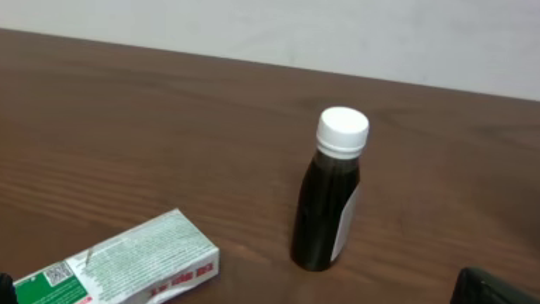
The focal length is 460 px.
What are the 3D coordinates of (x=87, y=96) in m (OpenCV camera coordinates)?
(-0.208, -0.063, 0.501)

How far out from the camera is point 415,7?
0.55 metres

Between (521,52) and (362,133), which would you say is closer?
(362,133)

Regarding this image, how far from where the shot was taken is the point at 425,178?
1.431 feet

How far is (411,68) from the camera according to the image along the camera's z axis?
1.944ft

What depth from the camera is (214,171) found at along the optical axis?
41.2 cm

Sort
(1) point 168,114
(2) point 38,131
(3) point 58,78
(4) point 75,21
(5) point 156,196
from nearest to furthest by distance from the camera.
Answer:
(5) point 156,196, (2) point 38,131, (1) point 168,114, (3) point 58,78, (4) point 75,21

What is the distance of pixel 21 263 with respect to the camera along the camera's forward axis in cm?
29.9

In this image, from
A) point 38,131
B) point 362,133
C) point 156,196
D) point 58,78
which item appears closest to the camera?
point 362,133

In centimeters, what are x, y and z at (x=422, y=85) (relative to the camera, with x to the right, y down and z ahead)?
(19.4, -8.7, 60.6)

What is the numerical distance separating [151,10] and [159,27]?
0.03 m

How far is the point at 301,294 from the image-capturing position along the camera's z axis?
309 millimetres

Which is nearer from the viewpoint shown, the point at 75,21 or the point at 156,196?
the point at 156,196

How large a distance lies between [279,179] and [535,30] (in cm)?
36.7

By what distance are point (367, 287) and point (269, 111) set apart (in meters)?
0.24

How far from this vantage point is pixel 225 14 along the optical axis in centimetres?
58.7

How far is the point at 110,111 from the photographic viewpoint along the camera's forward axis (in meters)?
0.48

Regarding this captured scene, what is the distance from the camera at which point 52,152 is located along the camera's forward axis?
16.04 inches

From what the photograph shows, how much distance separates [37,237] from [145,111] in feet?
0.65

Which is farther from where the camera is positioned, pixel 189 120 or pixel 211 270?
pixel 189 120

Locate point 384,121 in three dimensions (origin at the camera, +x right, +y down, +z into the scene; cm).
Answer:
(12.5, -3.4, 51.9)

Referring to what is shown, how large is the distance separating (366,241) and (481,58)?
33.6 centimetres

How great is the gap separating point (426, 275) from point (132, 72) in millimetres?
409
